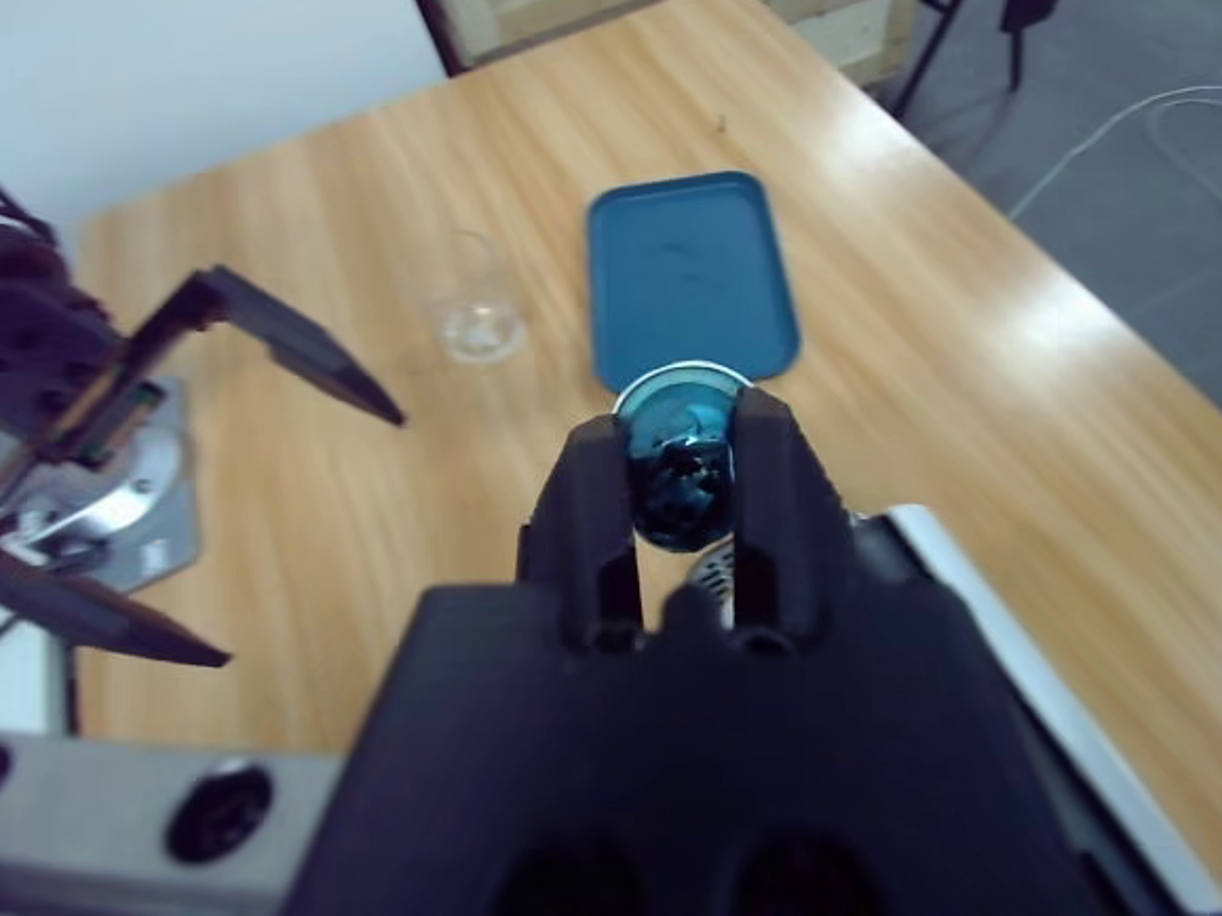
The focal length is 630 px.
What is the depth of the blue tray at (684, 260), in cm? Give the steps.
Real span ~ 16.7 cm
Edge pixels: (592, 288), (784, 271)
Span in the image = sqrt((784 - 592)**2 + (288 - 271)**2) = 193 px
Depth = focal length * real span / span in the image = 630 * 16.7 / 193 = 54.5 cm
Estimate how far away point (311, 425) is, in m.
0.51
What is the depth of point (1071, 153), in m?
1.71
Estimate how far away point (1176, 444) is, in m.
0.45
